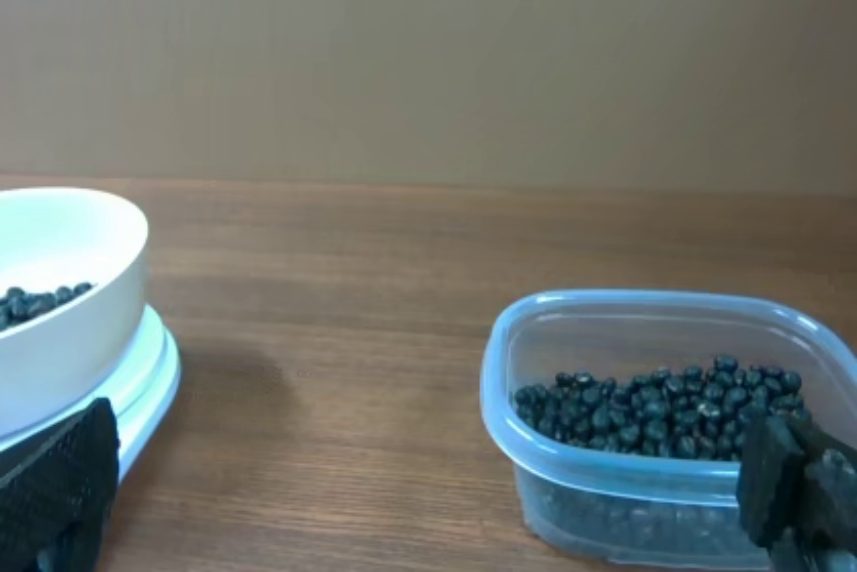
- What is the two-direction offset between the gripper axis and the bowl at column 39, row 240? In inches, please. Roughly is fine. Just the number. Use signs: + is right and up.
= [-9, -4]
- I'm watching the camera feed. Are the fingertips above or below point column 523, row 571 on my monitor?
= above
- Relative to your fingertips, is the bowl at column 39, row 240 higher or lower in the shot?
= higher
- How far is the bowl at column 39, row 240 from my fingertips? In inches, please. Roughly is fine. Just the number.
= 15
